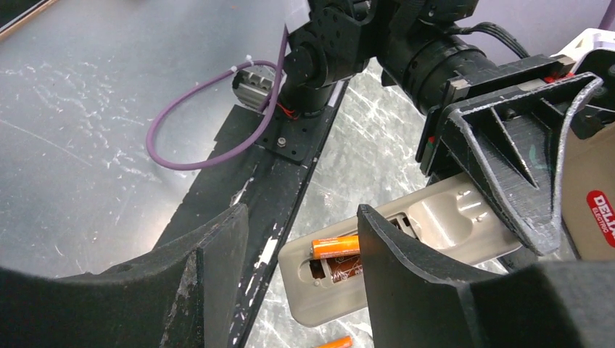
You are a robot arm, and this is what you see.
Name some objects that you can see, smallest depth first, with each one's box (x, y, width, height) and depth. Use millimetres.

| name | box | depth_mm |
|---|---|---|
| orange cylindrical battery | [312, 235, 48, 25] | 168 |
| cardboard box | [562, 123, 53, 137] | 435 |

